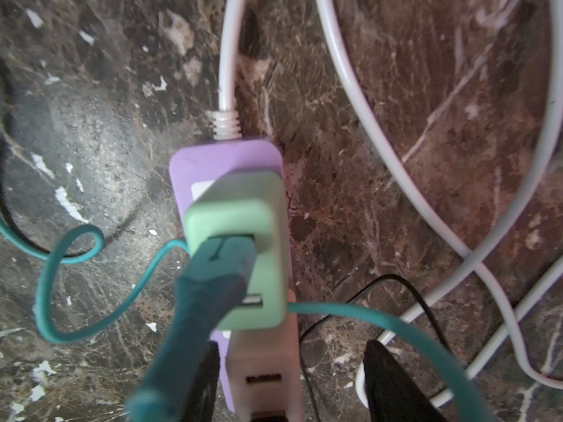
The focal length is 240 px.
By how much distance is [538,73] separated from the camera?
131mm

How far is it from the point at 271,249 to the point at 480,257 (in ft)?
0.505

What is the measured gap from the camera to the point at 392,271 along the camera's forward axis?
0.542 feet

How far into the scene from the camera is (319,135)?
0.132 m

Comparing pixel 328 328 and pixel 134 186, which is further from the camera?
pixel 328 328

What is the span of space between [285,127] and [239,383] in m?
0.110

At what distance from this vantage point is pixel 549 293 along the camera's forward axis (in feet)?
0.608

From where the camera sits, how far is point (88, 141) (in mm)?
124

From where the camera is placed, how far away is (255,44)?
117 mm

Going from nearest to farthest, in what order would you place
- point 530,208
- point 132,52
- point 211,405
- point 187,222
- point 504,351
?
point 187,222
point 211,405
point 132,52
point 530,208
point 504,351

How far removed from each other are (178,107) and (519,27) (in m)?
0.183

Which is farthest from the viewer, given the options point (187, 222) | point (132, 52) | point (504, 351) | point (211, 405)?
point (504, 351)

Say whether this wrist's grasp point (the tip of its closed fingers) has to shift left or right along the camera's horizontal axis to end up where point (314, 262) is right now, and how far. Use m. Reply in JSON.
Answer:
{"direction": "right", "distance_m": 0.018}

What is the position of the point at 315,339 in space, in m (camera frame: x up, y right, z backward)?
(-0.092, 0.027, -0.179)

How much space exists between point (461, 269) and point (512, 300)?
0.082m

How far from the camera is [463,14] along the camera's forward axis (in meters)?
0.119

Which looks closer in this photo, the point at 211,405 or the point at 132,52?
the point at 211,405

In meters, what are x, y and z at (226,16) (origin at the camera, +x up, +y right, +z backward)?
(0.075, -0.022, -0.101)

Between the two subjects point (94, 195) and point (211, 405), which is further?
point (94, 195)

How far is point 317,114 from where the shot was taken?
0.423ft

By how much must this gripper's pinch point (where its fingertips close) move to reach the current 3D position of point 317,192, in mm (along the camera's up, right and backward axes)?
(63, 18, -49)

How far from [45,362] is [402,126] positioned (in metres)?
0.271

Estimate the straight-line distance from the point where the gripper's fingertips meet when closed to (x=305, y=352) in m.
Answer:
0.102

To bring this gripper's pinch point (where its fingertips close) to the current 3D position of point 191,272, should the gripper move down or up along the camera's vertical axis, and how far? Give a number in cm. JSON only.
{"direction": "up", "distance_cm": 4.1}

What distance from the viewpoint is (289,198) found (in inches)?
5.60

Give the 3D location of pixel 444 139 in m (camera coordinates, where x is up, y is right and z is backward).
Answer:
(0.040, 0.097, -0.139)

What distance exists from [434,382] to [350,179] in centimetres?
20.2
